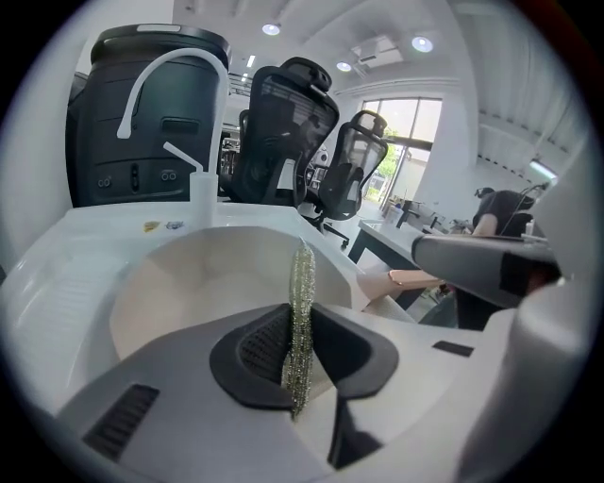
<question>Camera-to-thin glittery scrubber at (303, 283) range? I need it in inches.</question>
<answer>4.0</answer>
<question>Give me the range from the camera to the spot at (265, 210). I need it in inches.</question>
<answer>15.5</answer>
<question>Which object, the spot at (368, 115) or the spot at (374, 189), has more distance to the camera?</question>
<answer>spot at (374, 189)</answer>
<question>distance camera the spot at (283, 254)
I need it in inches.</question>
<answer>11.4</answer>
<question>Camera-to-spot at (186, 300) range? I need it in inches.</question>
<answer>7.6</answer>
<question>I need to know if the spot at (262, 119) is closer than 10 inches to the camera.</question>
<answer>No</answer>
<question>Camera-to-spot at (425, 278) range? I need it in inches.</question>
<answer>7.0</answer>
